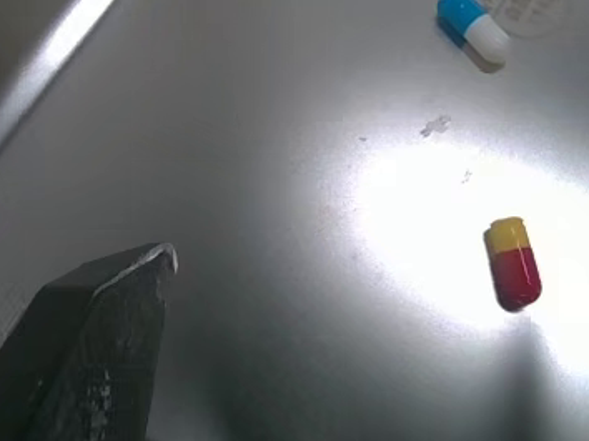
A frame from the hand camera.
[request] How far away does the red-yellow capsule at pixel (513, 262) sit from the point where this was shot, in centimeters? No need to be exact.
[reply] Approximately 13cm.
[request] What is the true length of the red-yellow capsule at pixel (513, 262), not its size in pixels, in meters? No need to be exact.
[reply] Approximately 0.02m.
